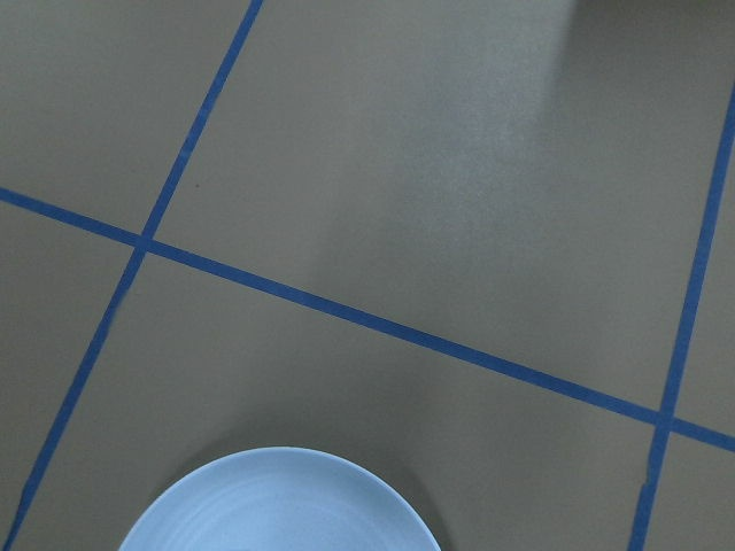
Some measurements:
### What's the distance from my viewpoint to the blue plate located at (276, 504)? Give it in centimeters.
36.1 centimeters

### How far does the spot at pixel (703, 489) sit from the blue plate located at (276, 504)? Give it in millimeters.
292 millimeters

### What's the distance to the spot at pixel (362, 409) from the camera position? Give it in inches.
14.9 inches

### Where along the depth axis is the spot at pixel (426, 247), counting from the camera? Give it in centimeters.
40.3 centimeters

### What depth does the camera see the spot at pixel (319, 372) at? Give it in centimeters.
38.5 centimeters

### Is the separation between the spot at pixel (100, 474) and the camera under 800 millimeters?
yep

